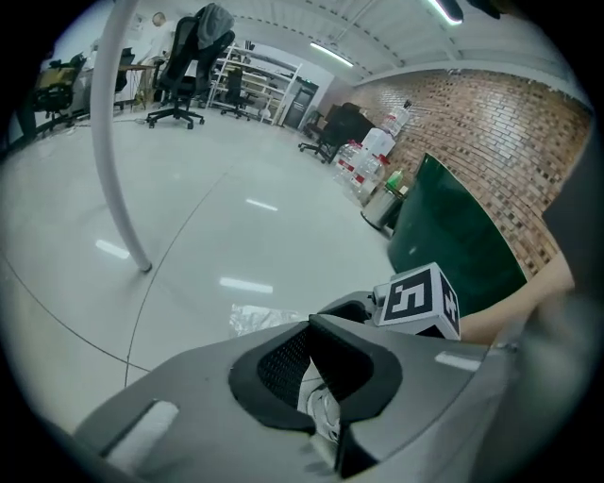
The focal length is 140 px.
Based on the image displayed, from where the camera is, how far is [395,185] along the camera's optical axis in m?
1.050

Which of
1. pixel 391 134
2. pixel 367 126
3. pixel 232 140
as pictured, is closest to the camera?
pixel 232 140

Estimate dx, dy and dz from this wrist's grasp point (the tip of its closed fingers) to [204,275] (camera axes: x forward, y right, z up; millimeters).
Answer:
(187, -252, -25)

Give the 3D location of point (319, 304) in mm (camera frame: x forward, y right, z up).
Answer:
(400, 41, -180)

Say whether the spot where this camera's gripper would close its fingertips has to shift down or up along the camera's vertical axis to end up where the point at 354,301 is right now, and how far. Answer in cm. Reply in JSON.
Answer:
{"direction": "down", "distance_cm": 4.2}

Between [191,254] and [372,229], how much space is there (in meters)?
1.080

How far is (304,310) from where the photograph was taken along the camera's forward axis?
363 mm

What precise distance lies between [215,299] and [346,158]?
5.474 ft

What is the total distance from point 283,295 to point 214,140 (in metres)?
1.330

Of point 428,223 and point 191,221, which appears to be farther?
point 428,223

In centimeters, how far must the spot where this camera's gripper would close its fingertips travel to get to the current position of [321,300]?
32.7

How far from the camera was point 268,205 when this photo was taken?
24.13 inches

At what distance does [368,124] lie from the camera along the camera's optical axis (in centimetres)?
182.5

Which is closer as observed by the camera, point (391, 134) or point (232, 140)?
point (232, 140)

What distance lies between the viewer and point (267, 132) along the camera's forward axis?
212.9 centimetres

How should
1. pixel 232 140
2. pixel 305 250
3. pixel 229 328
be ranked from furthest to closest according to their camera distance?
1. pixel 232 140
2. pixel 305 250
3. pixel 229 328

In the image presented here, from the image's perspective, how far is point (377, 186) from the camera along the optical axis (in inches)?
48.65

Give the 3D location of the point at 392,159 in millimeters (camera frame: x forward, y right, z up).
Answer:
(1534, 1131, 1094)

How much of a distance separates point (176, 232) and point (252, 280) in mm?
261

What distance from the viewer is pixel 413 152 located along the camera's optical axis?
1248mm

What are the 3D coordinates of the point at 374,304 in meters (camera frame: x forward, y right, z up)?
(0.194, 0.104, -0.093)

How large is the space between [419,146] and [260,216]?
1902 millimetres

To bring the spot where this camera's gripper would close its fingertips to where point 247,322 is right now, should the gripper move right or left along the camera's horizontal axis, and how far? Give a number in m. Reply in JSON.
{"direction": "left", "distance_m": 0.136}

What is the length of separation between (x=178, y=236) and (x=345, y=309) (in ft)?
1.481

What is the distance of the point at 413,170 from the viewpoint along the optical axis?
1.253m

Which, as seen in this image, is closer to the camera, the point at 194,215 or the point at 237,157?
the point at 194,215

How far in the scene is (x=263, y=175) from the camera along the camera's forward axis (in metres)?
0.797
